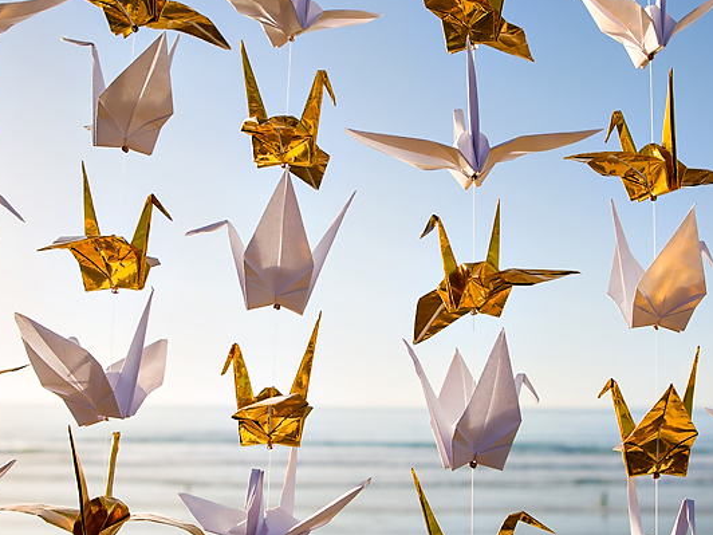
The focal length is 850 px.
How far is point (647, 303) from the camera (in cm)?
39.9
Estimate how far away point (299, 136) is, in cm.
39.6
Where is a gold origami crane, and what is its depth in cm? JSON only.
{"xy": [95, 510], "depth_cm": 39.0}
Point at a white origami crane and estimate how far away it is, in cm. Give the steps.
Position in the image: (465, 144)
Opposite edges: (347, 133), (597, 130)
Apparent span = sqrt((597 - 347)^2 + (133 - 130)^2) = 250 px
Real span ≈ 11.7 cm
Depth = focal length * real span / apparent span = 850 * 11.7 / 250 = 39.8 cm
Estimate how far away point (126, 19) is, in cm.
40.3
